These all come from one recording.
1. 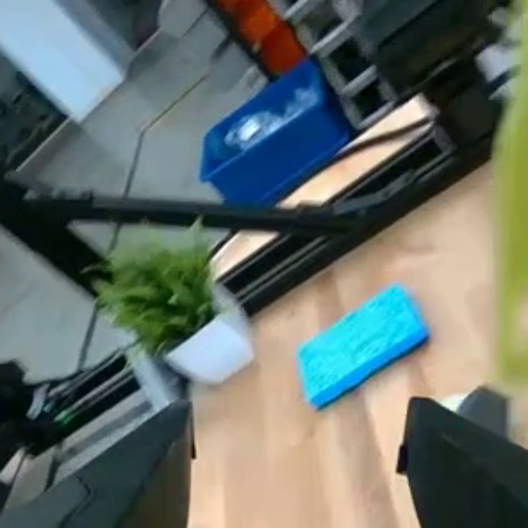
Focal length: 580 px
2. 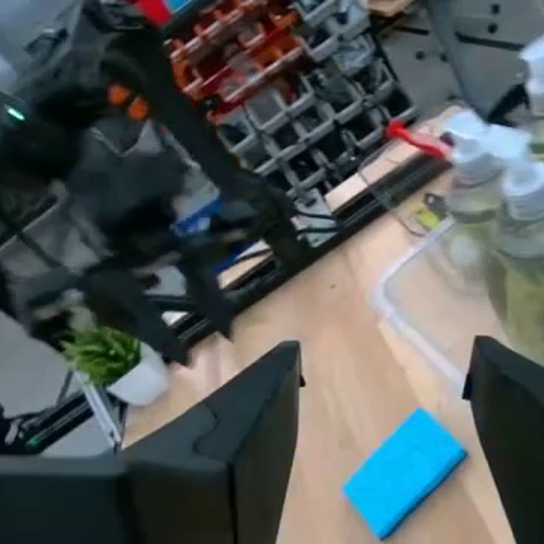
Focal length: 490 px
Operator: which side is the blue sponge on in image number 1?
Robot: right
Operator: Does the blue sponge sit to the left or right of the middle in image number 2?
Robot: right
